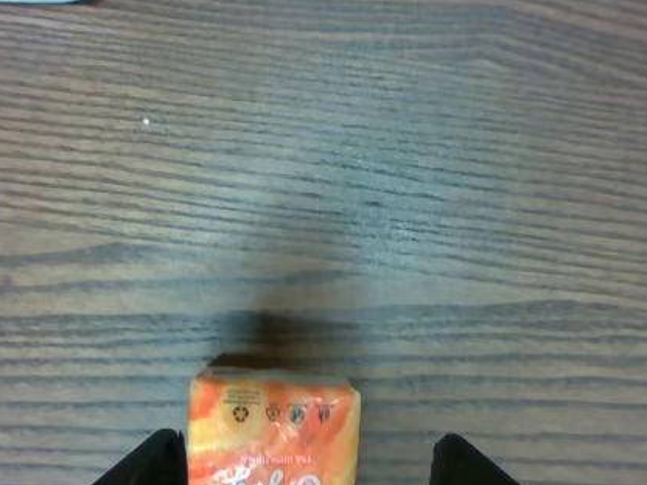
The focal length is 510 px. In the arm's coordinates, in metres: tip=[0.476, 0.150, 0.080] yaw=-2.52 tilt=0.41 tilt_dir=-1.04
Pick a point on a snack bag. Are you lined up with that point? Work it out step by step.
Snack bag: at (272, 417)
Going straight down, the gripper lands at: (307, 383)
Error right in the image: about -0.011 m
Error up in the image: about -0.010 m
Image right, in the arm's axes = (cos(yaw), sin(yaw)) = (cos(-2.52), sin(-2.52)) = (-0.813, -0.582)
Image up, in the arm's axes = (-sin(yaw), cos(yaw)) = (0.582, -0.813)
Move = error right * image right + error up * image up = -0.011 * (-0.813, -0.582) + (-0.010) * (0.582, -0.813) = (0.003, 0.015) m
Target = tip + move = (0.476, 0.150) + (0.003, 0.015) = (0.479, 0.165) m
Distance to move = sqrt(0.003^2 + 0.015^2) = 0.015 m
Lined up (within 0.02 m)? 0.015 < 0.02, so yes
